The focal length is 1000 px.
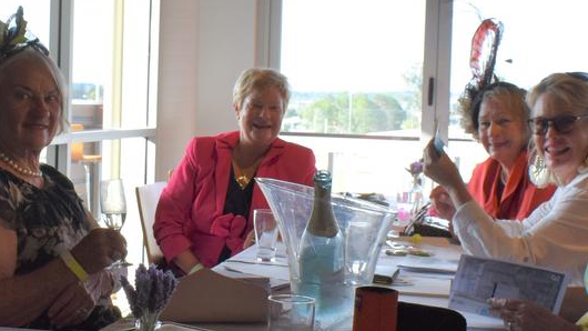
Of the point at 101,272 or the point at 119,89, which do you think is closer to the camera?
the point at 101,272

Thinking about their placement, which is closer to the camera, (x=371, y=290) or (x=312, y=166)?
(x=371, y=290)

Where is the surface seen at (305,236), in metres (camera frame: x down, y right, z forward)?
(0.16, 0.02, 2.27)

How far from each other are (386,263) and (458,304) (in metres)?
0.70

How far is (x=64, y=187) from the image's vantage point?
264cm

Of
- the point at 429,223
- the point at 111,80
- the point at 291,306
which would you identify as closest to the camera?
the point at 291,306

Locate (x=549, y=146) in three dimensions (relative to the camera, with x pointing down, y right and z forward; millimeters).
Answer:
(-65, 834, 3460)

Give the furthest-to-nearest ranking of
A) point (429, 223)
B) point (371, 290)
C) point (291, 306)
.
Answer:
point (429, 223)
point (371, 290)
point (291, 306)

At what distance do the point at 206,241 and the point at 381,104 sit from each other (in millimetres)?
2603

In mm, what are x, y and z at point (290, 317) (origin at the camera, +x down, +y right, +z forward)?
(261, -9, 1745)

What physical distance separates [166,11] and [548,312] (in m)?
4.53

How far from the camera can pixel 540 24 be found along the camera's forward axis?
653 centimetres

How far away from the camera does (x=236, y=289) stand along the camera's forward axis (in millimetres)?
2267

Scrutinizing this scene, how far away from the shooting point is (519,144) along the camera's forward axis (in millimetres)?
4239

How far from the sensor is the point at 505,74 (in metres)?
6.58

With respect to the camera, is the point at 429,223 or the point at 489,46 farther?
the point at 489,46

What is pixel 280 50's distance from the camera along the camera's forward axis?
6710mm

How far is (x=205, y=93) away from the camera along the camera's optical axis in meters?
6.65

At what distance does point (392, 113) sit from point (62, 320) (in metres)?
4.57

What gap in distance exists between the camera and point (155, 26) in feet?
21.1

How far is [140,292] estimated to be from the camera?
55.0 inches

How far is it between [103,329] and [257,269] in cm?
91

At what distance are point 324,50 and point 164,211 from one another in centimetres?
258
